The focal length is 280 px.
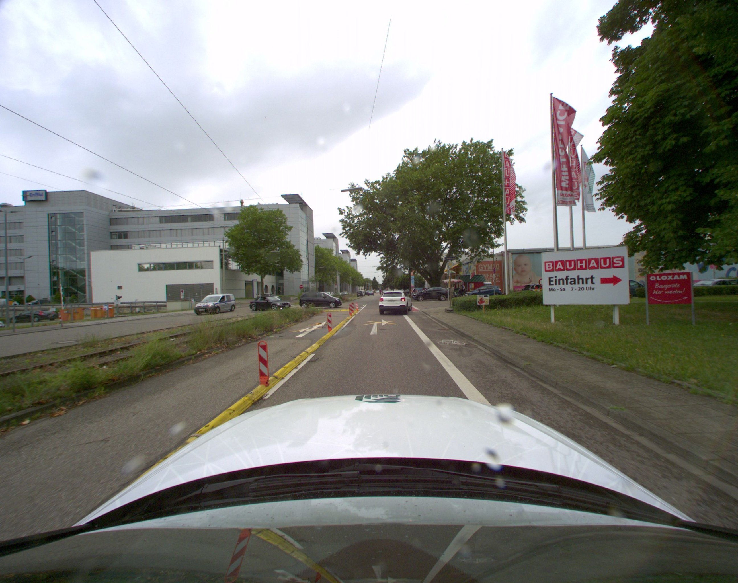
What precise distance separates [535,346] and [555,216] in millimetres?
11982

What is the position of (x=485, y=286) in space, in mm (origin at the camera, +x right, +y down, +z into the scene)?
(13198, -395, 32866)

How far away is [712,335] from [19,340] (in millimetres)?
24406

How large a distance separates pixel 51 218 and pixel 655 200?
11028cm

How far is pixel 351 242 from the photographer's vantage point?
1615 inches

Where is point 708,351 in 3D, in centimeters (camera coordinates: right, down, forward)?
(649, 118, 537)

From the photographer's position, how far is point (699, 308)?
38.9ft

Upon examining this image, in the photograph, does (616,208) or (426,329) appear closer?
(426,329)

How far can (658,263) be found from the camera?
12.0 meters

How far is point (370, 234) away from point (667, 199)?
27.7 m

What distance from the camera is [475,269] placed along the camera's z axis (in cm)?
4521

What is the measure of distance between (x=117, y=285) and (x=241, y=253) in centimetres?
2413

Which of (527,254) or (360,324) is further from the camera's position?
(527,254)

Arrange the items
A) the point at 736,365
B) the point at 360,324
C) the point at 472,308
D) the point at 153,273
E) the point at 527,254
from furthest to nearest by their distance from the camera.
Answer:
1. the point at 153,273
2. the point at 527,254
3. the point at 472,308
4. the point at 360,324
5. the point at 736,365

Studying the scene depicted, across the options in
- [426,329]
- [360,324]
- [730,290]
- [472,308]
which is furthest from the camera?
[730,290]

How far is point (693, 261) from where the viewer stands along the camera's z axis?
11.2m

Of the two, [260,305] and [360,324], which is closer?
[360,324]

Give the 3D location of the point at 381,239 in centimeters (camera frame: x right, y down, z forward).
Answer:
(92, -643, 3559)

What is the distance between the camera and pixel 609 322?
404 inches

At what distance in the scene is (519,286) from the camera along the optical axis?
4301 centimetres

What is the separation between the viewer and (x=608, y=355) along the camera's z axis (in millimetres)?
5255

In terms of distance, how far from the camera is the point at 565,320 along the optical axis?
1143 centimetres

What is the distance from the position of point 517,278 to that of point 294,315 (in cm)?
3855
